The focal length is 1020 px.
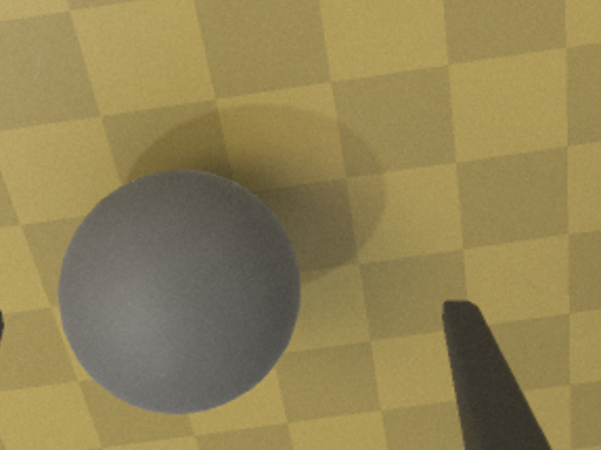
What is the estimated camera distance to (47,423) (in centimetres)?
30.9

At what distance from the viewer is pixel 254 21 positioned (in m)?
0.233

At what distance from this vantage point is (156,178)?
233 millimetres

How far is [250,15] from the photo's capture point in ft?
0.762

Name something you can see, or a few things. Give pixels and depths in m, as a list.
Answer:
- ball (179,291): 0.215 m

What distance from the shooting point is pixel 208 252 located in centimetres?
21.8

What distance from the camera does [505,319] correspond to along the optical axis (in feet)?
0.956
